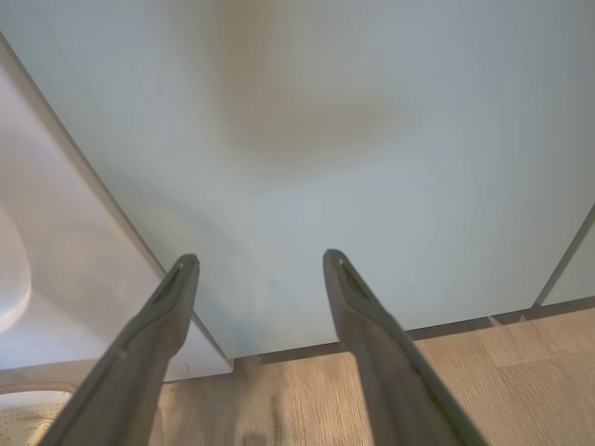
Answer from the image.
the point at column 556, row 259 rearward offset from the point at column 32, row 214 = 13.9 cm
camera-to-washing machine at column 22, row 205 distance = 21.6 cm
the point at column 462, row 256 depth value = 33.5 cm
